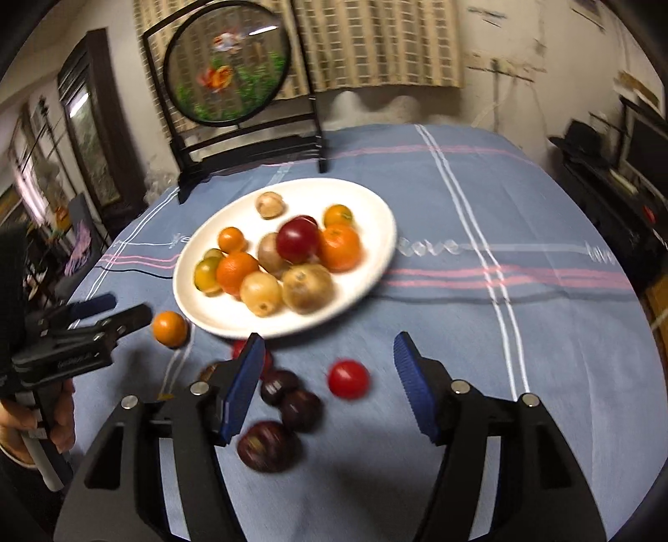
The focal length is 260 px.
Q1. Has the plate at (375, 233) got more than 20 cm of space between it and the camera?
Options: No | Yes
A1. Yes

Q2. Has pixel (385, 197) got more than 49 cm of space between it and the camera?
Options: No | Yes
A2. No

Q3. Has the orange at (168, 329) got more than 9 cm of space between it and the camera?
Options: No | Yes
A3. Yes

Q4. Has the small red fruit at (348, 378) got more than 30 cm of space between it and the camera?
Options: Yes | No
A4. No

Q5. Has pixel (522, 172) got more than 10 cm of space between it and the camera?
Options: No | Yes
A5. Yes

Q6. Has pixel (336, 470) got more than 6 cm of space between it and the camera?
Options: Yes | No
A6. Yes

